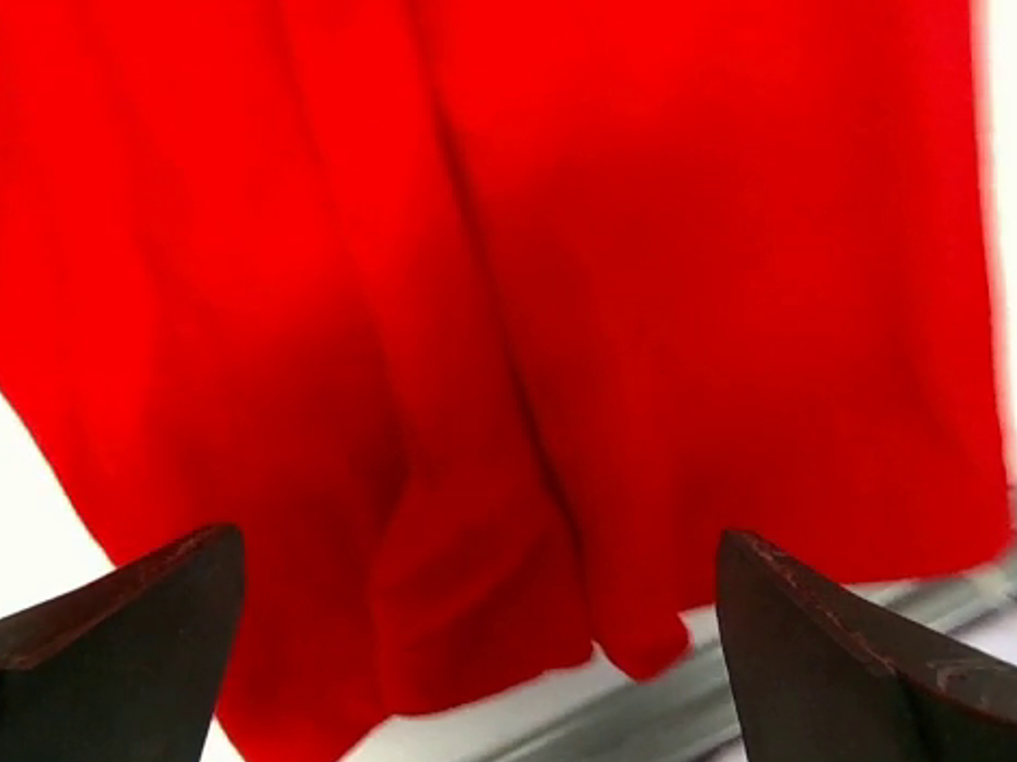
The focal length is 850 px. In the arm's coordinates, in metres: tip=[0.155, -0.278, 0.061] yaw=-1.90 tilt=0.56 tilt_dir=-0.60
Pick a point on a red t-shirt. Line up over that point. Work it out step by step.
Red t-shirt: at (490, 265)
Spot straight below the gripper: (452, 468)
Error right in the image ≈ 0.009 m
Error up in the image ≈ 0.043 m
Image right, in the arm's axes = (cos(yaw), sin(yaw)) = (cos(-1.90), sin(-1.90)) = (-0.323, -0.946)
Image up, in the arm's axes = (-sin(yaw), cos(yaw)) = (0.946, -0.323)
Move = error right · image right + error up · image up = 0.009 · (-0.323, -0.946) + 0.043 · (0.946, -0.323) = (0.038, -0.022) m
Target = tip + move = (0.155, -0.278) + (0.038, -0.022) = (0.193, -0.300) m
Length of the move = √(0.038² + (-0.022)²) = 0.044 m
Lined up to begin with (within 0.02 m)? 0.044 ≥ 0.02, so no
